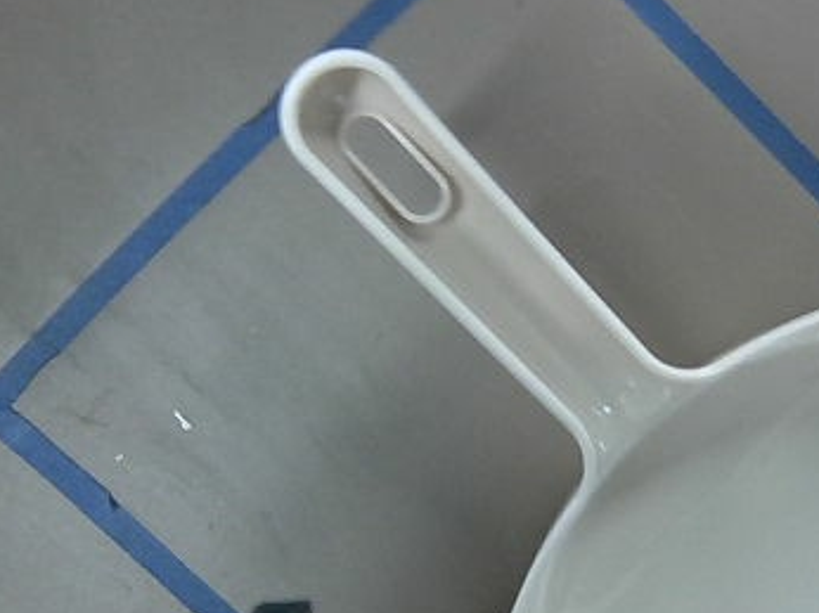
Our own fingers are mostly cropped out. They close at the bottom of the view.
Question: To point directly at the dustpan handle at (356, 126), which way does the arm need to shift in the wrist camera view, upward or downward? Answer in a sentence.
Answer: Judging by the wrist camera, the tool tip reaches alignment with the dustpan handle by moving up.

Question: Along the gripper's forward direction, how far do the fingertips have left to the dustpan handle? Use metres. Answer in a sentence.
Answer: The fingertips would draw level with the dustpan handle after a forward move of 0.208 m.

Question: How far to the side of the end effector does the dustpan handle lie? Use metres. Answer in a sentence.
Answer: Laterally, the dustpan handle lies away from the gripper tips by 0.083 m to the left.

